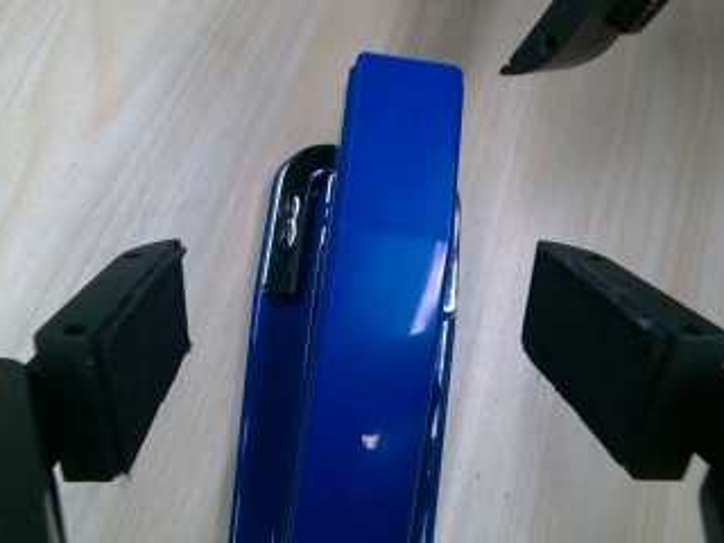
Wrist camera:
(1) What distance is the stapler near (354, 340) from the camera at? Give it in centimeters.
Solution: 9.3 cm.
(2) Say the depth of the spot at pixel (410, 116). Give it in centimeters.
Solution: The depth is 10.1 cm.
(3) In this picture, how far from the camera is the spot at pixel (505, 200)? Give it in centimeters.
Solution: About 16.5 cm from the camera.
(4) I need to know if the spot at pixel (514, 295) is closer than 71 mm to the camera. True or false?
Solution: false
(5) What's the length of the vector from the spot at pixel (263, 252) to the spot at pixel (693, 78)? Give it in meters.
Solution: roughly 0.175 m
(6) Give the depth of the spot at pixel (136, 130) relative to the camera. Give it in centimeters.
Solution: Estimated at 15.4 cm.
